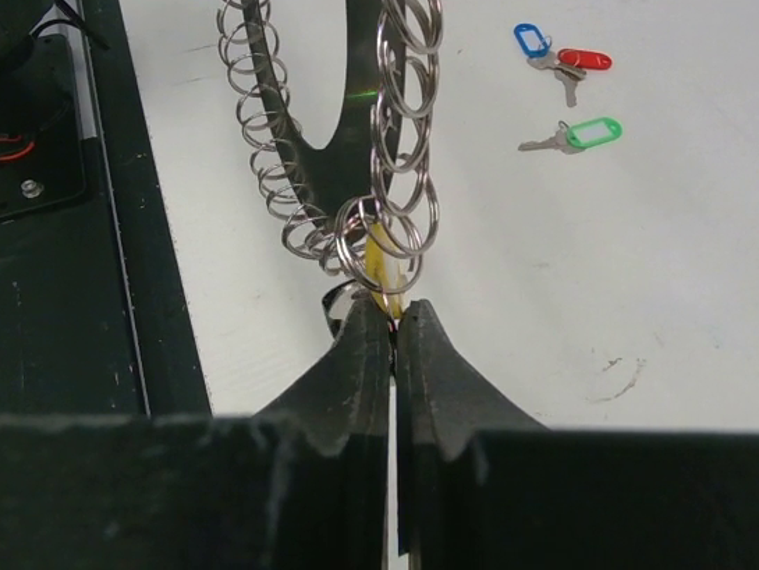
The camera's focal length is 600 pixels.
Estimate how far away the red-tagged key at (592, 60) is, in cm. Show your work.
Physical size ≈ 4.9 cm
Edge pixels: (557, 55), (612, 63)
Size in the image = √((612 − 557)² + (63 − 55)²) = 56 px
Distance from the camera = focal length × physical size ÷ size in the image = 600 × 4.9 ÷ 56 = 52.5 cm
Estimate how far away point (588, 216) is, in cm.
43.1
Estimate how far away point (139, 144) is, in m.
0.468
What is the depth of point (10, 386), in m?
0.347
